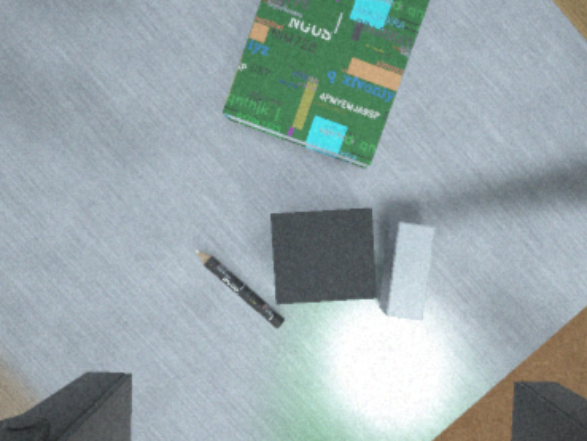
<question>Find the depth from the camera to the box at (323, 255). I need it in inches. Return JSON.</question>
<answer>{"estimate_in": 16.0}</answer>
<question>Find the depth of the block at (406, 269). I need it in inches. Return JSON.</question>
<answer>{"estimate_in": 17.6}</answer>
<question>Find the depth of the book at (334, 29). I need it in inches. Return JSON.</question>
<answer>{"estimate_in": 18.1}</answer>
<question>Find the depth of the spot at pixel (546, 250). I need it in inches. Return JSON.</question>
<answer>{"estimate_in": 19.4}</answer>
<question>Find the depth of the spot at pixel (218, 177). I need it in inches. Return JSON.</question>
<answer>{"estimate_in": 19.7}</answer>
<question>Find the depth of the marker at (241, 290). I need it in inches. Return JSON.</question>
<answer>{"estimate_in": 19.1}</answer>
